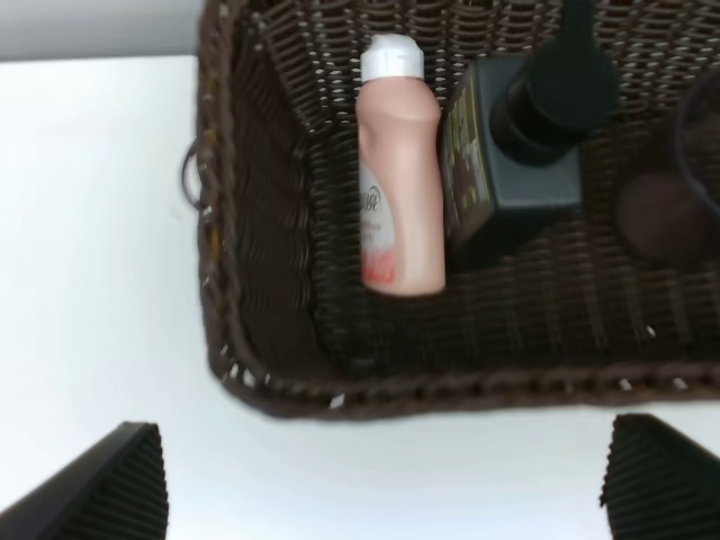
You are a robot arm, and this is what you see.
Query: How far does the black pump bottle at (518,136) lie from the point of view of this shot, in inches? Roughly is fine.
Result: Estimated at 9 inches.
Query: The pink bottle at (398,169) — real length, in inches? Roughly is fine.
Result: Around 4 inches long.
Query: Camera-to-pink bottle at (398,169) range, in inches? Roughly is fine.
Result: Close to 11 inches.
